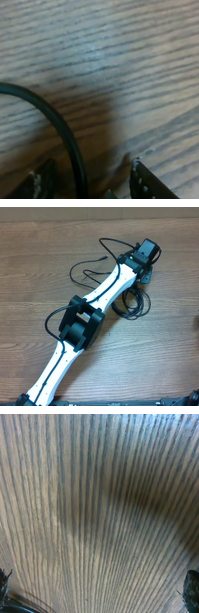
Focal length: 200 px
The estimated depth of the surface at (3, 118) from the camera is 96 mm.
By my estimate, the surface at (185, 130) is 107 mm from the camera.
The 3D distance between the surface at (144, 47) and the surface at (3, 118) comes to 81 mm.
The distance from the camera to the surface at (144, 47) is 105 mm.
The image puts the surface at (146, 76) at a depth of 105 mm.
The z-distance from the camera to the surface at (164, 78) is 106 mm.
